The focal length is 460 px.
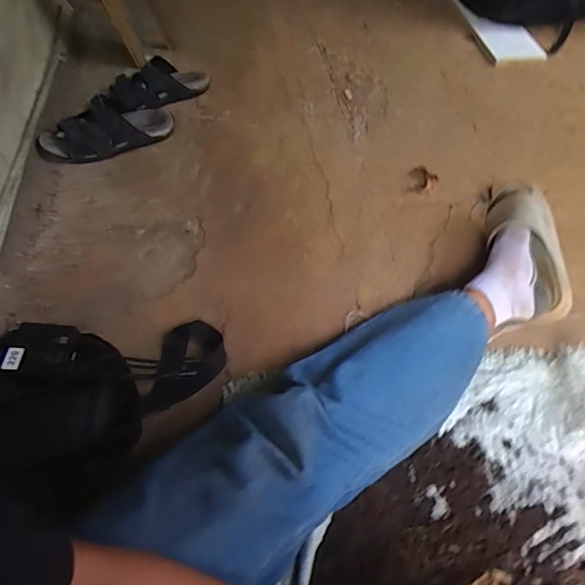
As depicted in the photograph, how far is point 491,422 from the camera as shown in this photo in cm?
66.3

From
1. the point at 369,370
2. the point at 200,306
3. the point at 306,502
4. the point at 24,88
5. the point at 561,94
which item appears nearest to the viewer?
the point at 306,502

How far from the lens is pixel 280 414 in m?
0.510

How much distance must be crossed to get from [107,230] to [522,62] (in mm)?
1241

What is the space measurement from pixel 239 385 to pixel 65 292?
1.175 feet

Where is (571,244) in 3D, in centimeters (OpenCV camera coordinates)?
(53.2, -9.2, 88.3)

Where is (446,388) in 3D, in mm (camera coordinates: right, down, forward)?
(213, 132, 638)

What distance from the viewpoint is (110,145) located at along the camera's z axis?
101.0 cm

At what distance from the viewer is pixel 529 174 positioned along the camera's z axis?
1019 mm

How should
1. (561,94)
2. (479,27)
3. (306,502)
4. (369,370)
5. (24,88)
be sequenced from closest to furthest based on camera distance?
(306,502)
(369,370)
(24,88)
(561,94)
(479,27)

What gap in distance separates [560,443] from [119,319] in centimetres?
68.5

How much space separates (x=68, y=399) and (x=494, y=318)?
636mm

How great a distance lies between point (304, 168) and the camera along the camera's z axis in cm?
102.5

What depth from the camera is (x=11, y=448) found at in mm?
622

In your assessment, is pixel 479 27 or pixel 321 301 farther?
pixel 479 27

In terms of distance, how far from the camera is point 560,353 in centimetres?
70.3

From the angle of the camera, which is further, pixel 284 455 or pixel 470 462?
pixel 470 462

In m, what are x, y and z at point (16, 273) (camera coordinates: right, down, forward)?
(-0.482, -0.032, 0.808)

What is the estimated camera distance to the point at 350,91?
1.253 m

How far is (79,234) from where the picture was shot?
0.886 meters

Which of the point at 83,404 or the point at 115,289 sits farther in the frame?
the point at 115,289

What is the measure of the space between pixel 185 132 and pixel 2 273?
49.3 centimetres

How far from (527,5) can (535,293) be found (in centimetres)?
121.6
